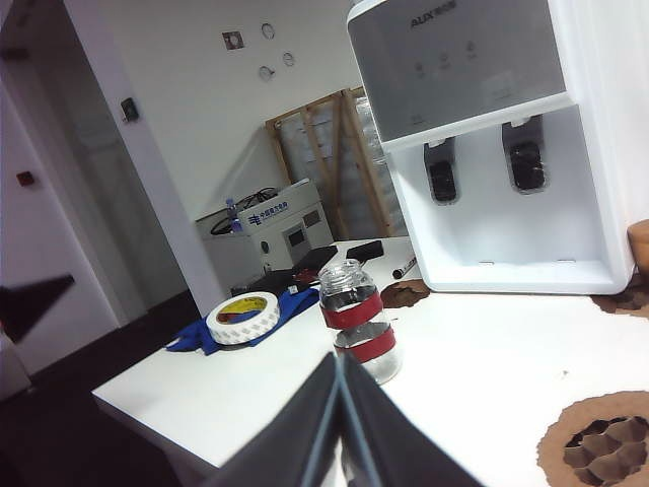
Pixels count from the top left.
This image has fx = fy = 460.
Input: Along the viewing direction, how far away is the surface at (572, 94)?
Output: 43.4 cm
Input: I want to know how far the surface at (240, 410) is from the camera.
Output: 53.6 cm
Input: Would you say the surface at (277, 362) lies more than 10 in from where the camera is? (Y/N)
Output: Y
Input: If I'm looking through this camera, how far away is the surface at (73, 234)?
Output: 359.1 cm
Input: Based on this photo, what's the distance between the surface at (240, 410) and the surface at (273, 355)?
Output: 11.3 cm
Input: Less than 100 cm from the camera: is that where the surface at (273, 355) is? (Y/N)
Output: Y
